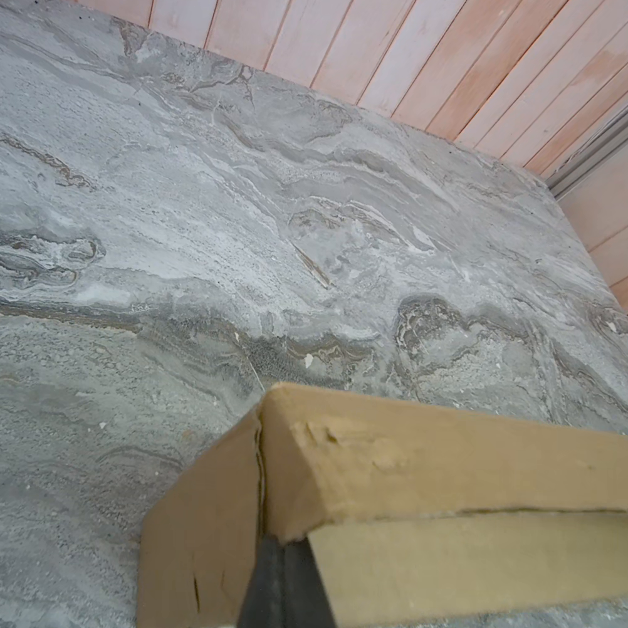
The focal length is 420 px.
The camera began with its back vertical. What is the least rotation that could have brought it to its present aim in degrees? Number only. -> 46
